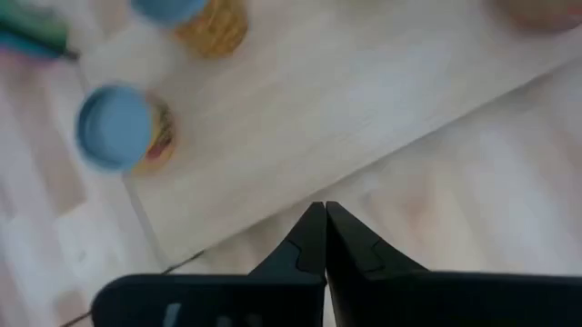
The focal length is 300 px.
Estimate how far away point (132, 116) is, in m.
0.21
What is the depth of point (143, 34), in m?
0.24
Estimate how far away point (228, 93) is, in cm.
22.9
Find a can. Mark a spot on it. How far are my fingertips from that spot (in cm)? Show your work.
Where the fingertips would meet: at (323, 216), depth: about 10.9 cm
Can: at (125, 125), depth: about 21.2 cm
Ahead = object depth - fingertip depth = 21.2 - 10.9 = 10.3 cm
Right of the fingertips: about -13.2 cm
Down from the fingertips: about -4.7 cm
Distance = sqrt(ahead^2 + right^2 + down^2) = sqrt(10.3^2 + (-13.2)^2 + (-4.7)^2) = 17.4 cm
